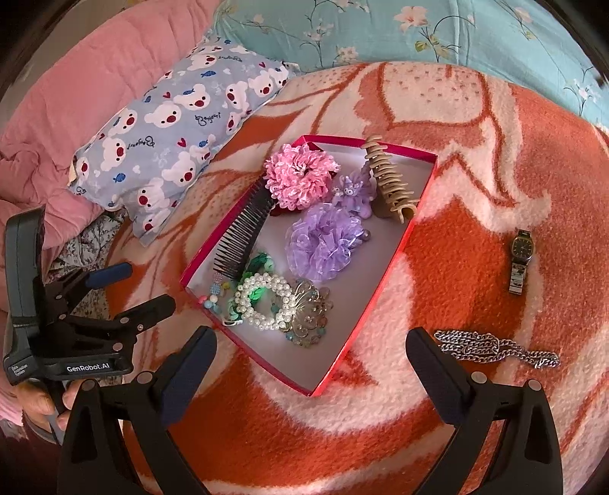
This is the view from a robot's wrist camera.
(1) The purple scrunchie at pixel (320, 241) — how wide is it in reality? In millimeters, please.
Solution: 65 millimeters
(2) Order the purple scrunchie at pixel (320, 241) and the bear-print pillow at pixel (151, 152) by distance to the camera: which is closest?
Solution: The purple scrunchie
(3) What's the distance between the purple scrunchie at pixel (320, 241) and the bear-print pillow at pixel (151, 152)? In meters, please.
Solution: 0.378 meters
